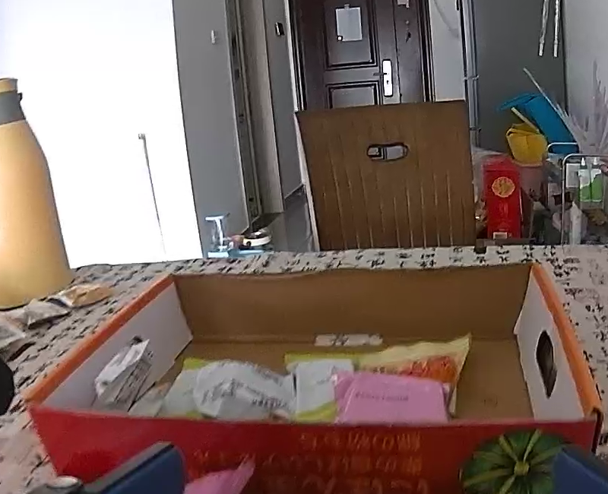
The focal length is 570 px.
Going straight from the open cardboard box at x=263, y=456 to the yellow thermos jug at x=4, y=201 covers 2 feet.
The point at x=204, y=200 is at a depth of 10 feet.
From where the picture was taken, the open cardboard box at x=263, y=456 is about 1 foot away.
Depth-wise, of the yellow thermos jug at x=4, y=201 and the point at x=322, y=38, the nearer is the yellow thermos jug at x=4, y=201.
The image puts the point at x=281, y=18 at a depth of 15 feet.
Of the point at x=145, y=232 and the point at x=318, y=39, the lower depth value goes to the point at x=145, y=232.
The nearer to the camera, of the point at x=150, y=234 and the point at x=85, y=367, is the point at x=85, y=367.
